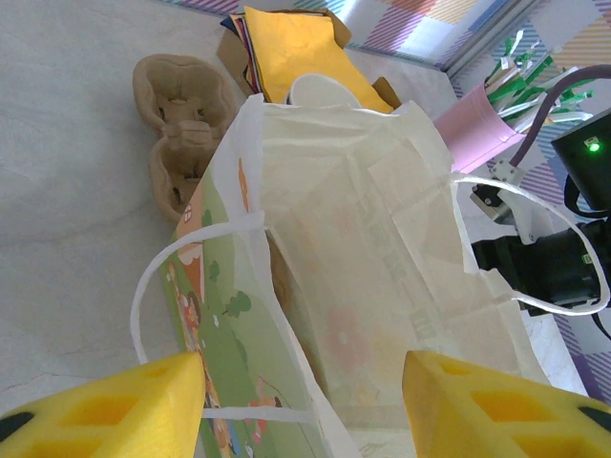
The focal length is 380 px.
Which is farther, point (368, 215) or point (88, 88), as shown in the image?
point (88, 88)

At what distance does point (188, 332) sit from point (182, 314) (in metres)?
0.017

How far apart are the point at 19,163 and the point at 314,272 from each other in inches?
12.03

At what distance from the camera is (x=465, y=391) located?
0.068m

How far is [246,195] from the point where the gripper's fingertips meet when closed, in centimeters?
9.4

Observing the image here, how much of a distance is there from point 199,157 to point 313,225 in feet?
0.514

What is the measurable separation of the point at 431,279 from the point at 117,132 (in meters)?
0.368

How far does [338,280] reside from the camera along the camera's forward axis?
0.333 meters

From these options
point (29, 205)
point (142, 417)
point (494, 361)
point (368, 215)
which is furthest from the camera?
point (29, 205)

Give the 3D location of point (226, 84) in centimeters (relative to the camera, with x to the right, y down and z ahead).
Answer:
(-8.8, -17.5, 44.7)

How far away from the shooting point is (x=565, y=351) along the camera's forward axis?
63.0 centimetres

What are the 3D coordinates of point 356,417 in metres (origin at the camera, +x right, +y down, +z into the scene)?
(0.049, 0.163, 0.325)

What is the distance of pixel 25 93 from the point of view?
1.278ft

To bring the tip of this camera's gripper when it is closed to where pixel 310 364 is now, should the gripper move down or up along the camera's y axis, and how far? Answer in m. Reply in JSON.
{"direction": "down", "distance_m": 0.098}

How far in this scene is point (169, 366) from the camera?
8.1cm

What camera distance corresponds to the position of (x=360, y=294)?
1.022 feet

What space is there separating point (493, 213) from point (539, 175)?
49.4 cm

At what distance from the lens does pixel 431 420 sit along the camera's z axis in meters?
0.076

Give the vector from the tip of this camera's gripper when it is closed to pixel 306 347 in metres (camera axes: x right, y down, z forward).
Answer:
(0.006, 0.084, 0.287)

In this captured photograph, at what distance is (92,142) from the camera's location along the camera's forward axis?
401 millimetres

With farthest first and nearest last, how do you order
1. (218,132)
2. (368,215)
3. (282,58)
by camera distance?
(282,58), (218,132), (368,215)

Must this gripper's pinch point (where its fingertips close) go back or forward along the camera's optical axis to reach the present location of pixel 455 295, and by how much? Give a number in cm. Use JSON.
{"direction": "forward", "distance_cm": 13.7}

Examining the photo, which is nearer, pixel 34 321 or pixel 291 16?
pixel 34 321

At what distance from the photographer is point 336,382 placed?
0.352 m

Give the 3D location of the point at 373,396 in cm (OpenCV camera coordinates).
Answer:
(6.1, 13.8, 30.9)

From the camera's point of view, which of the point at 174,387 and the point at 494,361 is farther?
the point at 494,361

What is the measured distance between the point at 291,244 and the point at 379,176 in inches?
5.69
